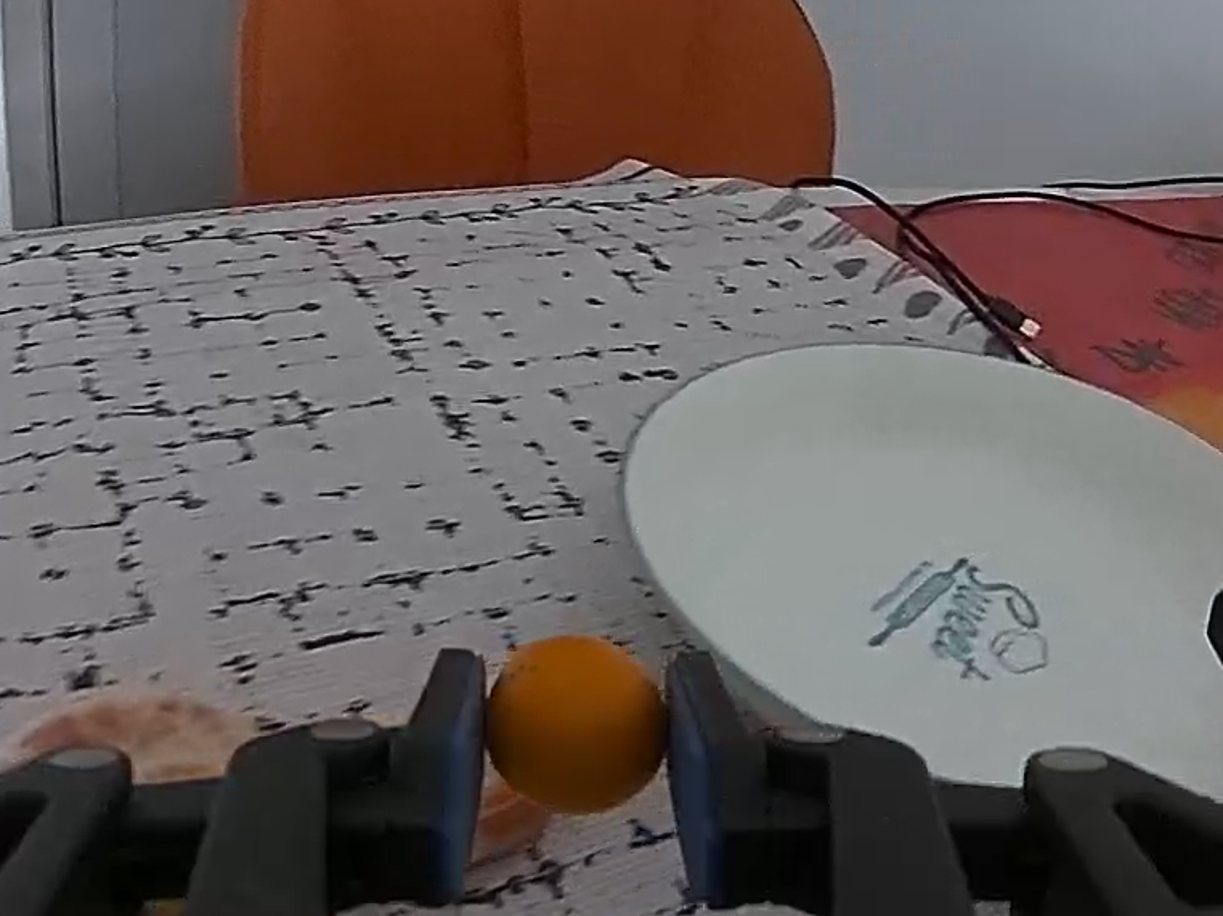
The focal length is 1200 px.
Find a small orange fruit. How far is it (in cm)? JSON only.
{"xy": [572, 711], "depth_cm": 13.3}
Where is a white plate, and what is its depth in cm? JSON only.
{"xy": [973, 559], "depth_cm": 34.1}
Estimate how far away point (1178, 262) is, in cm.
65.1
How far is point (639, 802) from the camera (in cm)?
25.4
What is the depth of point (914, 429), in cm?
37.4
